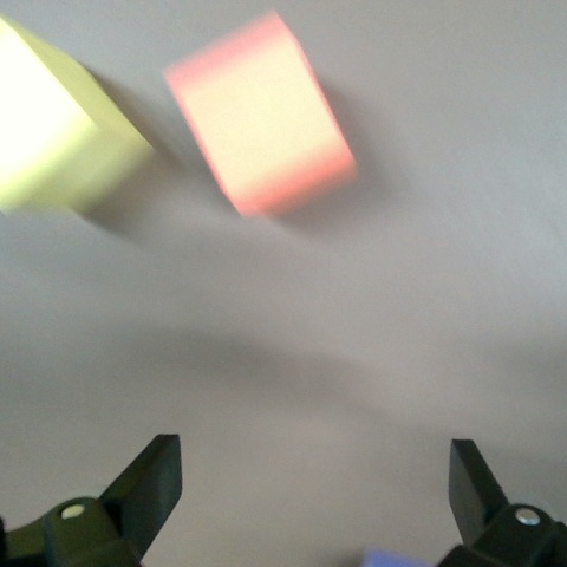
Input: If image x increased to the left instead, would the x of the yellow block at <49, 142> minus the x of the orange-red block at <248, 93> be positive or negative?
Output: positive
Input: From the wrist camera's view, which side of the yellow block at <49, 142> faces away from the gripper: right or left?
Output: left
